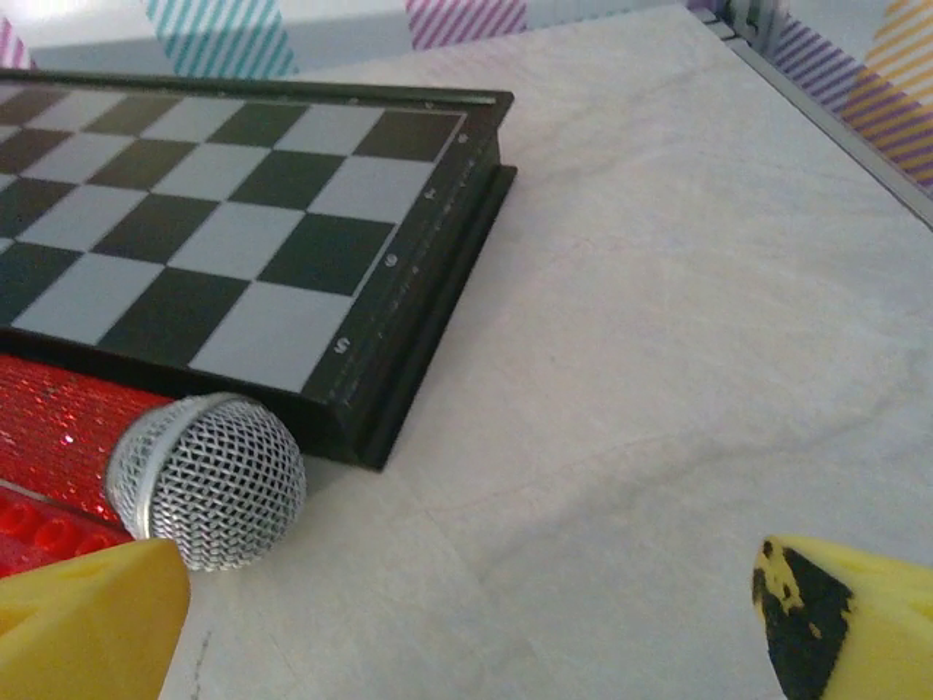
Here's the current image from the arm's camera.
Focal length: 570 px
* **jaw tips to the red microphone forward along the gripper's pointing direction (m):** 0.051
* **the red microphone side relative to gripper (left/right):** left
